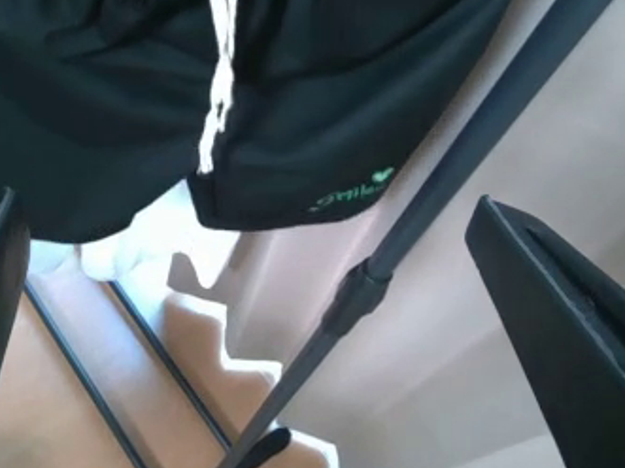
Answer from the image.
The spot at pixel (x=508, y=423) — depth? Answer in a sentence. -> Looking through the camera, the spot at pixel (x=508, y=423) is about 816 mm away.
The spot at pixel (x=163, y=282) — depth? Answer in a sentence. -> Looking through the camera, the spot at pixel (x=163, y=282) is about 1355 mm away.
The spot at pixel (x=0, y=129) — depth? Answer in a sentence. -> Looking through the camera, the spot at pixel (x=0, y=129) is about 536 mm away.
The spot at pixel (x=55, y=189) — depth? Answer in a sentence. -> Looking through the camera, the spot at pixel (x=55, y=189) is about 604 mm away.
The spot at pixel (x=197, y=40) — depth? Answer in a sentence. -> Looking through the camera, the spot at pixel (x=197, y=40) is about 486 mm away.
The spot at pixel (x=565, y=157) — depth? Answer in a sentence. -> Looking through the camera, the spot at pixel (x=565, y=157) is about 592 mm away.
